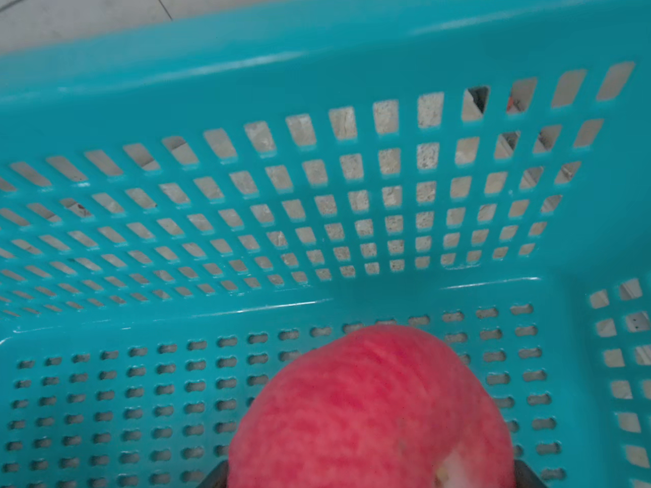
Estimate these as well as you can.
How far are you from the red apple near column 370, row 442? Measure from the fingertips. Use a full sentence. Answer: Measured from the fingertips, the red apple near column 370, row 442 is 3.5 cm away.
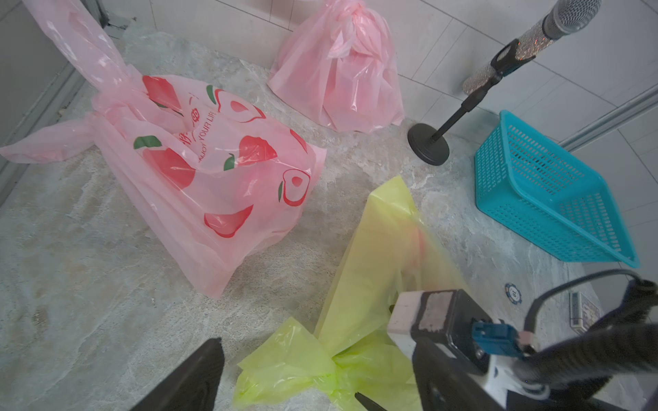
How far are you from the plain pink bag near column 342, row 70? Measure from the fingertips. Use a full sentence. Answer: Measured from the fingertips, the plain pink bag near column 342, row 70 is 38.3 cm away.
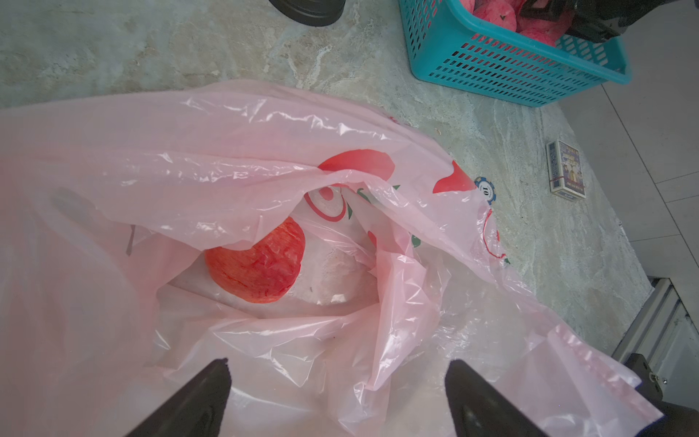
How far are you from the red apple near column 257, row 264? Measure from the fingertips. Use a full sentence. Answer: Measured from the fingertips, the red apple near column 257, row 264 is 9.3 cm away.
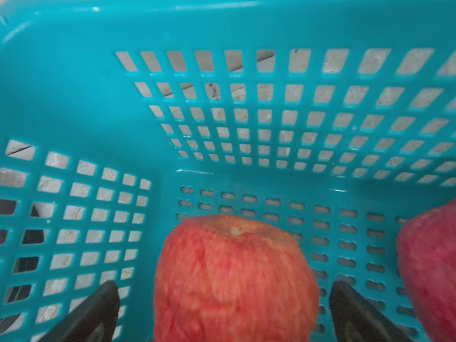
How far are you from the red apple near column 235, row 280? Measure from the fingertips. Use a full sentence. Answer: Measured from the fingertips, the red apple near column 235, row 280 is 2.4 cm away.
